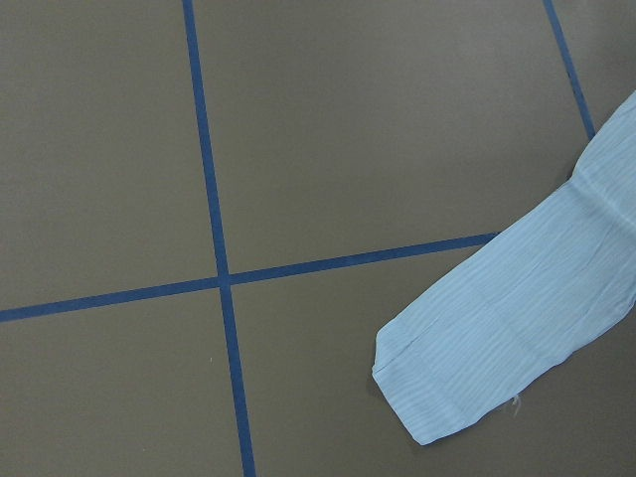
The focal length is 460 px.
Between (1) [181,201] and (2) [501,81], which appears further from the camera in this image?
(2) [501,81]

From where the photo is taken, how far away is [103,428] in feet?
1.270

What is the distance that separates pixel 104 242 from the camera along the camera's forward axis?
1.383 feet

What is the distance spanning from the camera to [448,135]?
475 millimetres

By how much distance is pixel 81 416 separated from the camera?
1.272 ft

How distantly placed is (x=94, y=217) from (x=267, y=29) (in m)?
0.259

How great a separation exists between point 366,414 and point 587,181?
32.4 cm

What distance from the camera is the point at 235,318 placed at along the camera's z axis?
1.367 feet

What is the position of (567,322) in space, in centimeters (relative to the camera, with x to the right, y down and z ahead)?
(23.8, 7.8, 44.0)

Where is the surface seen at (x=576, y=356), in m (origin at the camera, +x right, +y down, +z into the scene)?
(0.244, 0.109, 0.436)

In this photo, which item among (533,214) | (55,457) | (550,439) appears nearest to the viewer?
(55,457)

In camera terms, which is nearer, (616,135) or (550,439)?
(550,439)

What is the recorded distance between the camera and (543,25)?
51.6cm

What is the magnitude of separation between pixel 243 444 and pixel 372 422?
11.2cm

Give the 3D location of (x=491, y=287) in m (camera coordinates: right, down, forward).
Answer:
(0.165, 0.044, 0.441)

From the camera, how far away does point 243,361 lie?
0.409 metres

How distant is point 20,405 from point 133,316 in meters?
0.115

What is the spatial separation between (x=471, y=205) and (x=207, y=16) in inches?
13.19

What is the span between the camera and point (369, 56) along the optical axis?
488 mm

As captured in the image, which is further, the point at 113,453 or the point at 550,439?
the point at 550,439

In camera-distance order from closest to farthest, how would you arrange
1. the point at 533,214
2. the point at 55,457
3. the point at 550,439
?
the point at 55,457 < the point at 550,439 < the point at 533,214

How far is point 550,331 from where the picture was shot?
43.6 cm

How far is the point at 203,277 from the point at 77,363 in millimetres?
127
